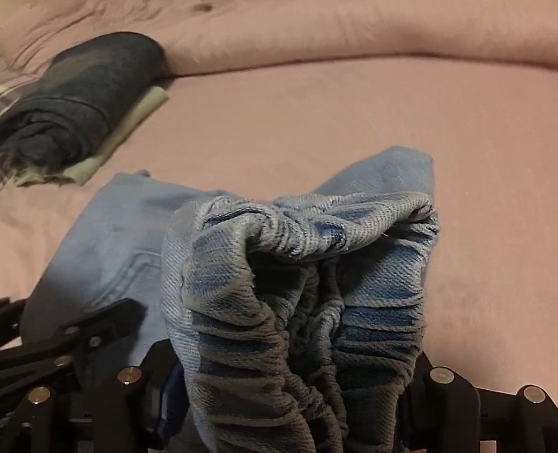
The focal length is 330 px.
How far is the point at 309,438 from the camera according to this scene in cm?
7.3

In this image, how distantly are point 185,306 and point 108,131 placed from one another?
13.79 inches

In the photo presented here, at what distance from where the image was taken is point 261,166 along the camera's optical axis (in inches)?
10.00

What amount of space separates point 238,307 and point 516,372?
0.429 ft

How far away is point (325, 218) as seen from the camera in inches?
3.47

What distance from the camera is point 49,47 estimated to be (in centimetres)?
54.5

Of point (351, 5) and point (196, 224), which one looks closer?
point (196, 224)

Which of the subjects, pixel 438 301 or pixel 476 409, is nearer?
pixel 476 409

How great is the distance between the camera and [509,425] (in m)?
0.058

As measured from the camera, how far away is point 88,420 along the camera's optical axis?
6.3 cm

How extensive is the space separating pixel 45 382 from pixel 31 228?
294mm

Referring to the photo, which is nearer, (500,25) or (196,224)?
(196,224)

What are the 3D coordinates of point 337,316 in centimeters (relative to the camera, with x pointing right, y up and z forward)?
(1.7, -2.7, 9.4)

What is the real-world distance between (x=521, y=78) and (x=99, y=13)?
95.0 cm

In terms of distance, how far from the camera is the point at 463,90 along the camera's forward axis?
251 millimetres

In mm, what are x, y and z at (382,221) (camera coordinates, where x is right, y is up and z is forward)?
(28, 1, 86)

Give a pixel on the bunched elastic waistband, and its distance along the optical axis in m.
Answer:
(307, 267), 0.093 m

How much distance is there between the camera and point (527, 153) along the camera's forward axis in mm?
187
